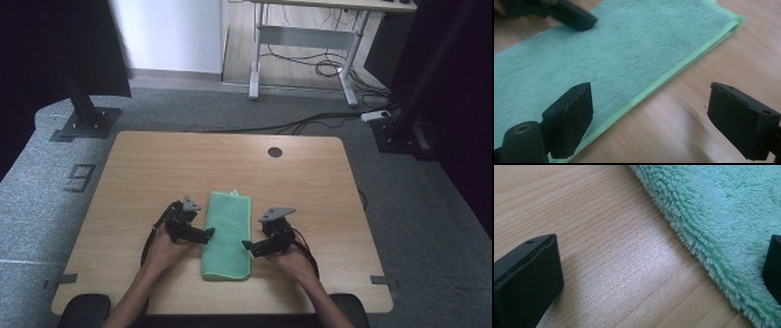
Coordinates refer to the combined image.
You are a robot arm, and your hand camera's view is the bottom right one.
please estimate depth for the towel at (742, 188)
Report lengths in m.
0.100 m
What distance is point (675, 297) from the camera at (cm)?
9.3 cm
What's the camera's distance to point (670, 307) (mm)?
91 mm
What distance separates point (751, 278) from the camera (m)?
0.081 m
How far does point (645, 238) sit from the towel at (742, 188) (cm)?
5.4 cm
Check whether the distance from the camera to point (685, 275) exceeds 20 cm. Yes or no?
no
